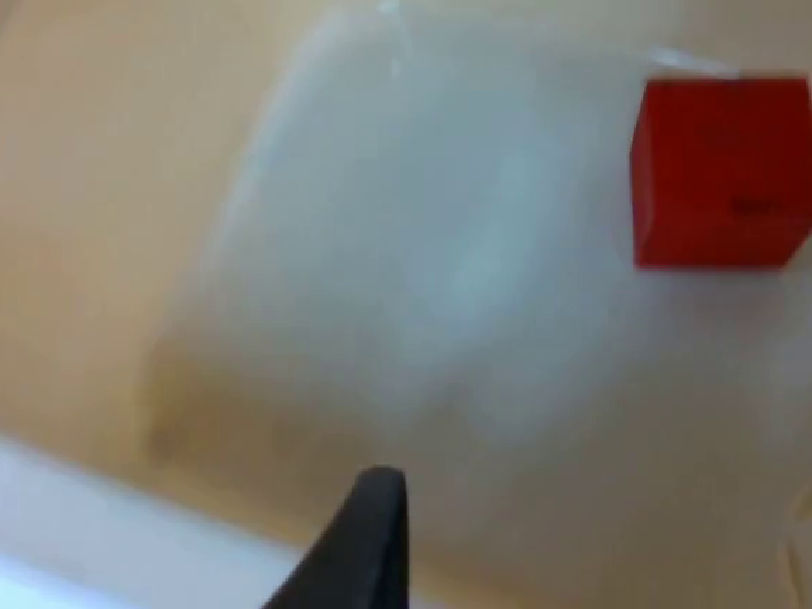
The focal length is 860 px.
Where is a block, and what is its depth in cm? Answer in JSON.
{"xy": [726, 172], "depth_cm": 25.0}
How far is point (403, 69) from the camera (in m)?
0.328
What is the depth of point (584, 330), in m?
0.288
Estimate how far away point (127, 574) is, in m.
0.154
